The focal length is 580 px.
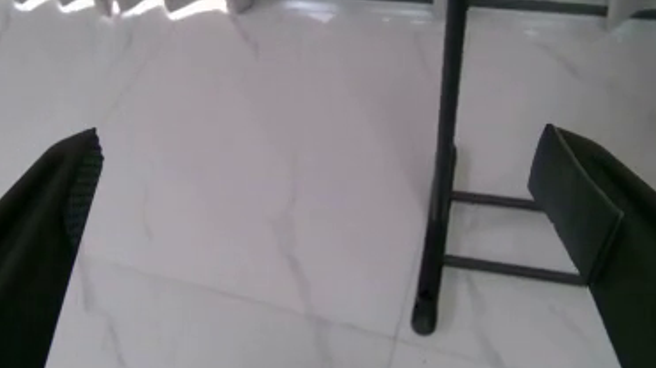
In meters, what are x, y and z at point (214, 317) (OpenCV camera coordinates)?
(-0.204, 0.241, 1.023)

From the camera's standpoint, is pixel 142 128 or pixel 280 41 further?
pixel 280 41

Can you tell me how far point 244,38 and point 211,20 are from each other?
145 millimetres

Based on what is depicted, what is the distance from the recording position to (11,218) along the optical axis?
174 mm

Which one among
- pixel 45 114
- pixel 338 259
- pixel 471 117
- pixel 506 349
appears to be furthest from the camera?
pixel 45 114

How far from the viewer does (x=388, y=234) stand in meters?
1.10

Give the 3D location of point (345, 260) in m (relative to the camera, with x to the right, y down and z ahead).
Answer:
(0.031, 0.143, 1.075)

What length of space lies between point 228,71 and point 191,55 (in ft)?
0.43

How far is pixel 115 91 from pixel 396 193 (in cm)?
78.8

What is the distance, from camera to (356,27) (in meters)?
1.50

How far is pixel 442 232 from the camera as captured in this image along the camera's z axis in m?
1.05

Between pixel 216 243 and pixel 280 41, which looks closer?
pixel 216 243

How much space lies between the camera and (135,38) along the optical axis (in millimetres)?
1569

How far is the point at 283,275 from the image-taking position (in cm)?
106.7

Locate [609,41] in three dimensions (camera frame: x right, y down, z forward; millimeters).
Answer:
(652, -333, 1376)

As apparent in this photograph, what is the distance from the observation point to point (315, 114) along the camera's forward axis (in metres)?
1.32

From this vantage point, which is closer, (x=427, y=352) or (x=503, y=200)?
(x=427, y=352)

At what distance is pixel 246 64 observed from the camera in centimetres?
145.4

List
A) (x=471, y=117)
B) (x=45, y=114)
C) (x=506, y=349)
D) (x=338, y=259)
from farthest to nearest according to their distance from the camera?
1. (x=45, y=114)
2. (x=471, y=117)
3. (x=338, y=259)
4. (x=506, y=349)

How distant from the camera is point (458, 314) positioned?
0.99m

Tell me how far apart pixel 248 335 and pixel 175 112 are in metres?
0.62

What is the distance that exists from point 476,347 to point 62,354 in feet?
2.32

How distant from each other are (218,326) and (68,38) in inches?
42.39
